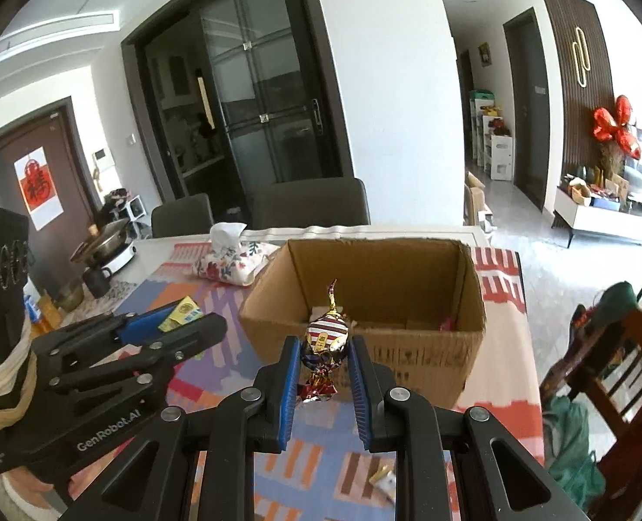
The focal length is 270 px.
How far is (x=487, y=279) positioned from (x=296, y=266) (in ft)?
1.15

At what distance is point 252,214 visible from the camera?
2.779ft

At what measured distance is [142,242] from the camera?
1.04 meters

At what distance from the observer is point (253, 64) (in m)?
1.25

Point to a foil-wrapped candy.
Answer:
(325, 341)

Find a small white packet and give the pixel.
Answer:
[385, 478]

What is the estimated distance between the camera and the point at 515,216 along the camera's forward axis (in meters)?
2.03

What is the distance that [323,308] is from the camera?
407 millimetres

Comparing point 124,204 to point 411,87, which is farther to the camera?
point 124,204

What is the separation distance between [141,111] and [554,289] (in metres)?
3.19

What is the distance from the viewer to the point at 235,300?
528mm

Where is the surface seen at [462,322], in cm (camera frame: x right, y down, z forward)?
(16.2, 7.0, 27.2)

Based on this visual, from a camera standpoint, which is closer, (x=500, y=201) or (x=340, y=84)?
(x=340, y=84)

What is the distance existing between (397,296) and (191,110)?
332.9 centimetres

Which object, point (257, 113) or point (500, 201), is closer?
point (257, 113)

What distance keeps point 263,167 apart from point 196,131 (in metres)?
1.85

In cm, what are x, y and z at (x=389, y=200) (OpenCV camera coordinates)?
(37.7, -33.4, 142.3)

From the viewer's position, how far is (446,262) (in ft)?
1.00

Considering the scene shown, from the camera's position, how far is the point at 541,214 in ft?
6.44
